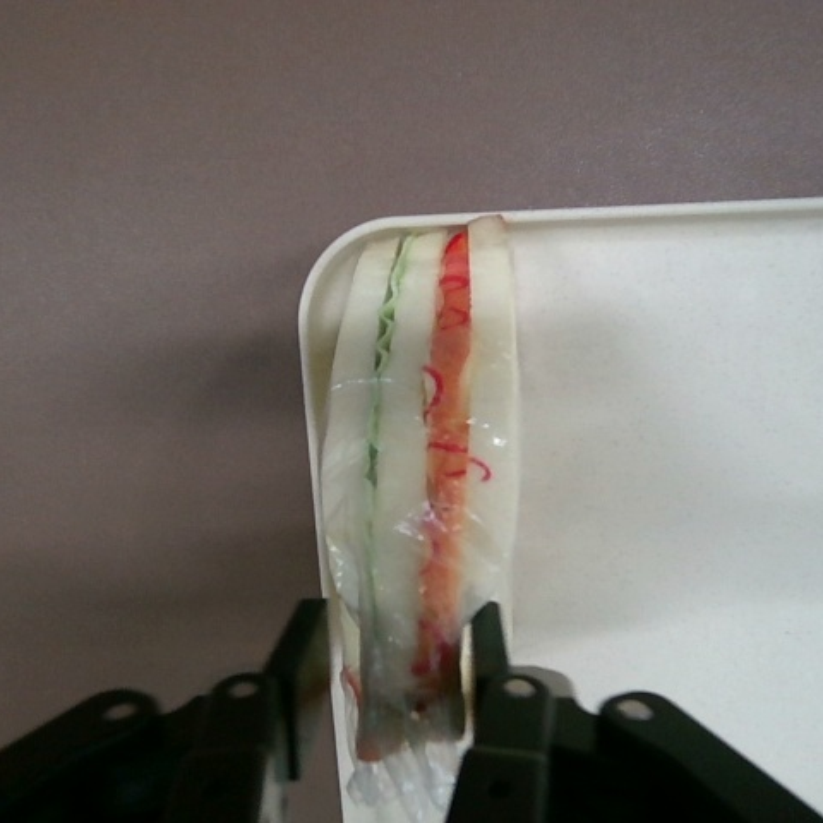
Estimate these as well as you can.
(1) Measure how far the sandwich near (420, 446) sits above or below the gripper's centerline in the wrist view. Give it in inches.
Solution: 1.8 in up.
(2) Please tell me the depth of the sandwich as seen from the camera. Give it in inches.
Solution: 6.2 in.
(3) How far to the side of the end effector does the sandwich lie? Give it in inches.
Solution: 0.2 in to the right.
